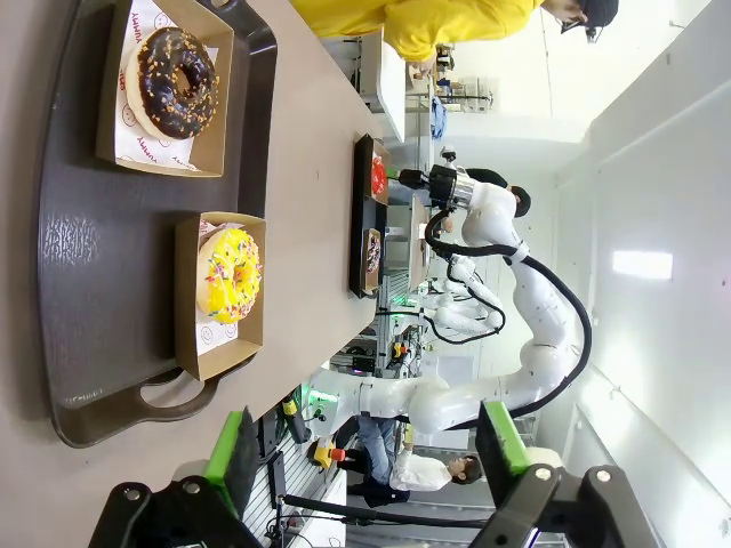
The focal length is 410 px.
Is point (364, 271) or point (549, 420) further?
point (549, 420)

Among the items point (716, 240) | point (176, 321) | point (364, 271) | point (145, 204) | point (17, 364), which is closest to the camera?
point (17, 364)

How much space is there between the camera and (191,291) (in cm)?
31.8

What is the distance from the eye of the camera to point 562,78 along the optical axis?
410.5 centimetres

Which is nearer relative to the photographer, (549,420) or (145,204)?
(145,204)

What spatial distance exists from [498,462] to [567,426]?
514.0 cm

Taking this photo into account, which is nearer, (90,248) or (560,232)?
(90,248)

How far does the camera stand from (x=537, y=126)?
4.35 metres

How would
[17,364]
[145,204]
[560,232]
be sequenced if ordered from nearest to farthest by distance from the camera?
1. [17,364]
2. [145,204]
3. [560,232]

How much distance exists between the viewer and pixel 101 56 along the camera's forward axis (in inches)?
8.72

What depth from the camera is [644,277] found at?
2.81 m

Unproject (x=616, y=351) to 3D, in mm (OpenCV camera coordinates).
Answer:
(2281, 648, 3234)

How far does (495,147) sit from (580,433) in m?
3.42

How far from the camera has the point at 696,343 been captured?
2.03 metres

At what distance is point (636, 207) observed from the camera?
2951 millimetres

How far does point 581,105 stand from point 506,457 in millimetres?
5160

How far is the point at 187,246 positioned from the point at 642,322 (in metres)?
3.46

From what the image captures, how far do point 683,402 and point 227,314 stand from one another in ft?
9.64

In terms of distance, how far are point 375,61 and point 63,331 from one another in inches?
51.56

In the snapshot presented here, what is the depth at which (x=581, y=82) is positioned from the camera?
4.03 meters

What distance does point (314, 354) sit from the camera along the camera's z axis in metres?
0.73

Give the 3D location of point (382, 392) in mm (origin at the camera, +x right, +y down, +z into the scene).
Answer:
(48, 310, 1112)

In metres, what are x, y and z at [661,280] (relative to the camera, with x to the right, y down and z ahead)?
(2.226, 0.005, 2.537)
